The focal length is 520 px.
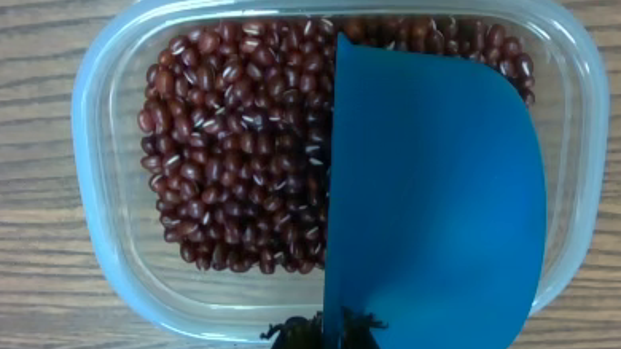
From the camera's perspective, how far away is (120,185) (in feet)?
0.551

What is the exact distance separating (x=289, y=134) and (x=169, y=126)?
40 mm

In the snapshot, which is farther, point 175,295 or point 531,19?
point 175,295

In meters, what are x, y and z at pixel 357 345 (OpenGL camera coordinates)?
(0.007, -0.027, -0.081)

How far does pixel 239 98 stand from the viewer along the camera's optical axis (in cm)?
17.3

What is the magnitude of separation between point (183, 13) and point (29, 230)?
6.06 inches

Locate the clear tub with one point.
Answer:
(107, 192)

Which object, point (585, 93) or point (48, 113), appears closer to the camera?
point (585, 93)

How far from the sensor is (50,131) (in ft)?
0.751

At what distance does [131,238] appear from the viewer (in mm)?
174

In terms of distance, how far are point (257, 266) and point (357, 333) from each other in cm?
11.7

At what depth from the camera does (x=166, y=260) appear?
0.185m

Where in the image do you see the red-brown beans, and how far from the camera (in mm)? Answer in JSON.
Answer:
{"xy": [233, 145], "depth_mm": 176}

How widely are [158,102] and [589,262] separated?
8.37 inches

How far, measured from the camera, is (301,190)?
0.587 ft

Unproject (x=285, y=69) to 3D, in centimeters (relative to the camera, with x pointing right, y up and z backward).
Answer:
(-0.8, 3.5, -17.1)

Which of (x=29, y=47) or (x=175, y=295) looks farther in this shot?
(x=29, y=47)

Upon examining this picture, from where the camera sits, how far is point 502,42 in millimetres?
166

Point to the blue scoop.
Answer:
(440, 206)

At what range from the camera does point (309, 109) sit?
17.2cm
